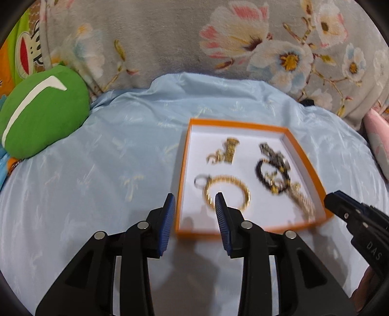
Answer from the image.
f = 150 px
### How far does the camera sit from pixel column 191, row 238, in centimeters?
13.7cm

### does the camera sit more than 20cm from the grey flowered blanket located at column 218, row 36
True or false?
true

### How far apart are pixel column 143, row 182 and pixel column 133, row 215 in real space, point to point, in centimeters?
5.2cm

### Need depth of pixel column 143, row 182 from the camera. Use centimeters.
19.8cm

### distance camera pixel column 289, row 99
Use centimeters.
32.5cm

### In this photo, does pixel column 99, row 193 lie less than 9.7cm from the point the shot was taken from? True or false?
false

